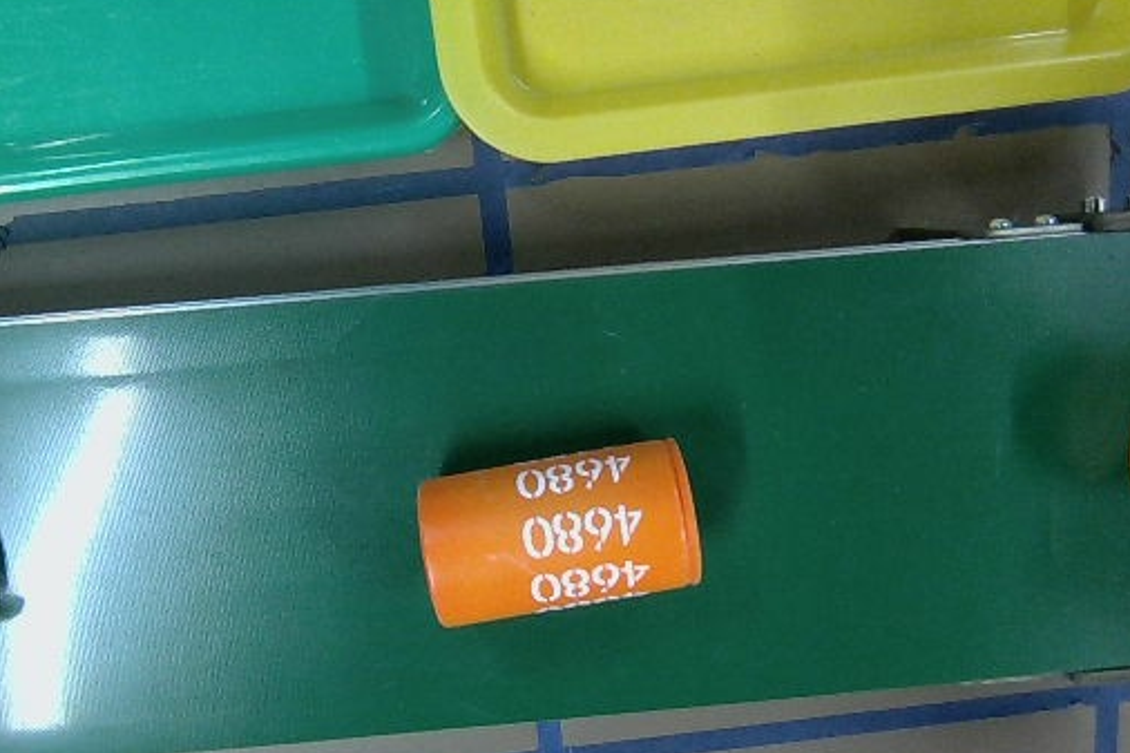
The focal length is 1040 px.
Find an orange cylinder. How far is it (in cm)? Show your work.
Pixel: (592, 526)
Opposite edges: (422, 555), (693, 510)
Size in pixels = √((693 − 422)² + (555 − 510)²) = 275 px
Real size ≈ 8.1 cm
Depth = focal length × real size / size in pixels = 1040 × 8.1 / 275 = 30.6 cm
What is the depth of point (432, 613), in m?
0.34
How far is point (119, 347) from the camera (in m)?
0.32
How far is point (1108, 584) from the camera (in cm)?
35.1
